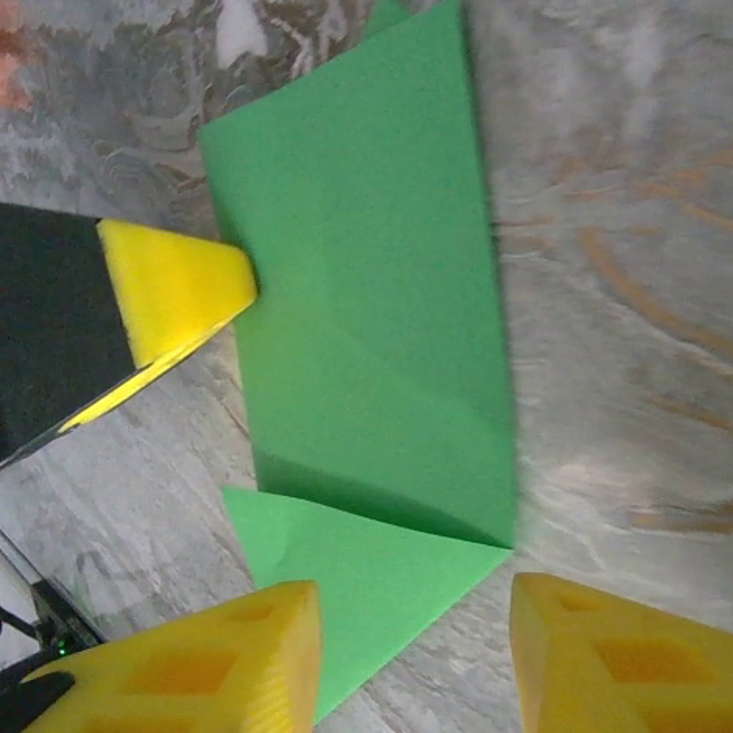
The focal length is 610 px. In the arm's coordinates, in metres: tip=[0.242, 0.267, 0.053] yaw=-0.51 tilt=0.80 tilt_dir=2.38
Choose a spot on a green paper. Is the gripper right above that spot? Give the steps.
Green paper: at (347, 178)
Going straight down, the gripper lands at: (550, 518)
Error right in the image ≈ -0.051 m
Error up in the image ≈ 0.065 m
Image right, in the arm's axes = (cos(yaw), sin(yaw)) = (cos(-0.51), sin(-0.51)) = (0.873, -0.488)
Image up, in the arm's axes = (-sin(yaw), cos(yaw)) = (0.488, 0.873)
Move = error right × image right + error up × image up = -0.051 × (0.873, -0.488) + 0.065 × (0.488, 0.873) = (-0.013, 0.082) m
Goal = tip + move = (0.242, 0.267) + (-0.013, 0.082) = (0.229, 0.349) m
Distance to move = √((-0.013)² + 0.082²) = 0.083 m
Lined up (within 0.02 m)? 0.083 ≥ 0.02, so no
